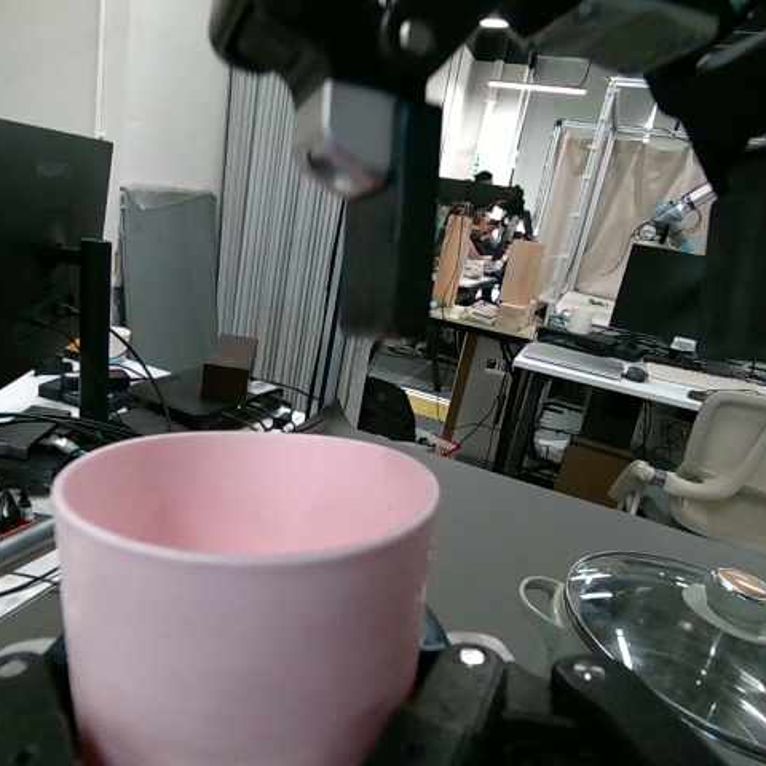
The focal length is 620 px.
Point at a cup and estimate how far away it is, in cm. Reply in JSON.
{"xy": [243, 570], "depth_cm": 8.0}
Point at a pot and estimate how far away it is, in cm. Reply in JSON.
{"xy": [710, 639], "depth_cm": 46.0}
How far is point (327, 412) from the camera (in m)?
1.184
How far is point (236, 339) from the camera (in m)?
1.289
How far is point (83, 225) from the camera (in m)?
0.943
